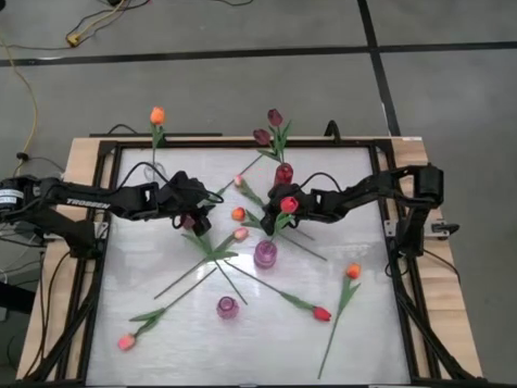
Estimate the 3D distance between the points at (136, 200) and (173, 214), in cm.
11.3
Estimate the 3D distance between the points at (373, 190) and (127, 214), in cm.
55.3
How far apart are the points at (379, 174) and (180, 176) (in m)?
0.507
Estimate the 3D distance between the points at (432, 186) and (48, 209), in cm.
82.7
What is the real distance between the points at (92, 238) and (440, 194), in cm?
82.9
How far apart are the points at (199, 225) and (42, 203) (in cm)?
36.5
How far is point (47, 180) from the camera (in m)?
0.694
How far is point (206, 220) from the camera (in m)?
0.908
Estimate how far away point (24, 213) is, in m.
0.677
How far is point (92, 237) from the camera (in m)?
0.920
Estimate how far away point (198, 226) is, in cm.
90.9
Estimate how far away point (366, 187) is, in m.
0.769
